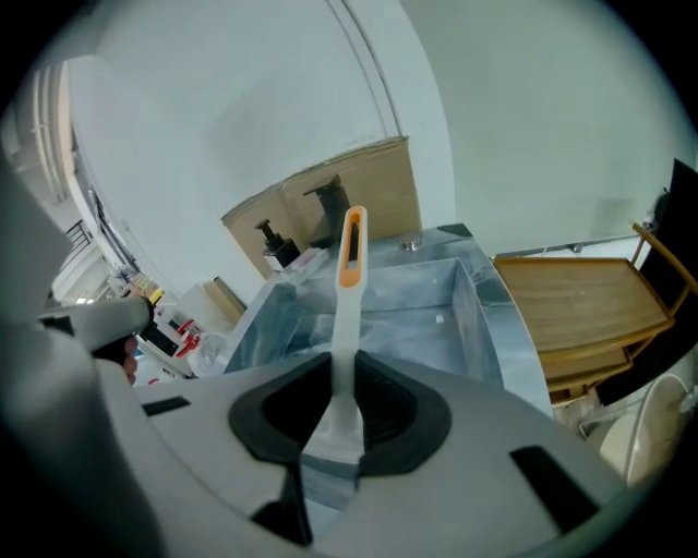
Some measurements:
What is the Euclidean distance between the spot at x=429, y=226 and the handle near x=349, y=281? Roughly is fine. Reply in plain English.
Straight-line distance, the spot at x=429, y=226 to the handle near x=349, y=281: 13 in.
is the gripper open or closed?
closed around a tool
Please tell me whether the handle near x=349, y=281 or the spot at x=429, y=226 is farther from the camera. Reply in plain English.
Ranking the handle near x=349, y=281 and the spot at x=429, y=226 by depth, the farther comes out as the spot at x=429, y=226.
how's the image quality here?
a bit soft, with fisheye distortion and dark corners
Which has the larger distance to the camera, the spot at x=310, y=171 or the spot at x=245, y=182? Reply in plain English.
Between the spot at x=310, y=171 and the spot at x=245, y=182, the object deeper in the scene is the spot at x=245, y=182.
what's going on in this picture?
a robot gripper holds a white and orange tool upright in front of a grey basin, with dark pump bottles and cardboard behind it and a wooden cart off to the right.
